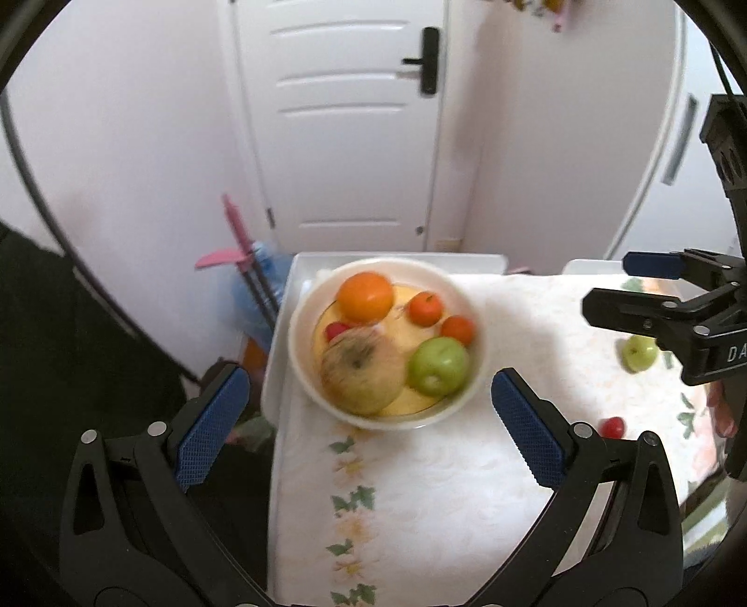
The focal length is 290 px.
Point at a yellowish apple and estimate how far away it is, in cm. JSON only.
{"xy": [361, 374], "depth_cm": 21.8}
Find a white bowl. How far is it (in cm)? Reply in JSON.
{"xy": [476, 369], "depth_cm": 25.2}
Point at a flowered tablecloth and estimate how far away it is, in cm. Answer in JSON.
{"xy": [419, 490], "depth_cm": 20.3}
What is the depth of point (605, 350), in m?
0.285
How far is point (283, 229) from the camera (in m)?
1.353
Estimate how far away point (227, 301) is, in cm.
98.6
